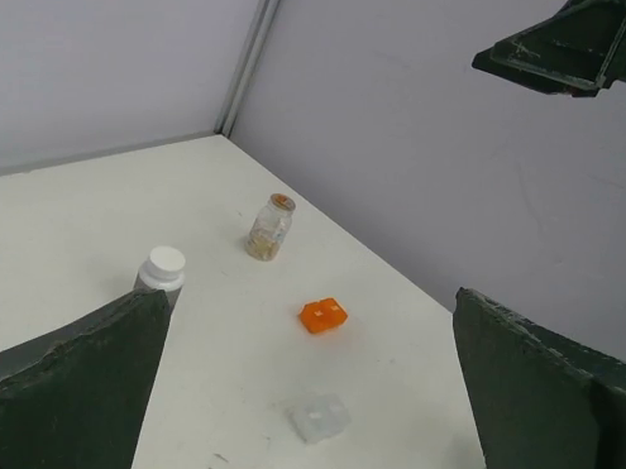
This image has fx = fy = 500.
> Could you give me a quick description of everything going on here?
A few small items are spread out over a plain white surface with grey walls behind it. They include a clear jar, a container with a white cap, a bright orange piece and a pale, translucent block. Dark gripper parts reach in from the edges of the view.
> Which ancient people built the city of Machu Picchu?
Machu Picchu was built by the Inca.
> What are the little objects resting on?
A white tabletop
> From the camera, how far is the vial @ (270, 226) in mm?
About 707 millimeters
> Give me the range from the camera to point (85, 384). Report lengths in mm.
About 98 millimeters
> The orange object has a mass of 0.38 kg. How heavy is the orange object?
0.38 kg
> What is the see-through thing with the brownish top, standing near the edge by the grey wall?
It looks like a small clear glass jar with a brownish lid.
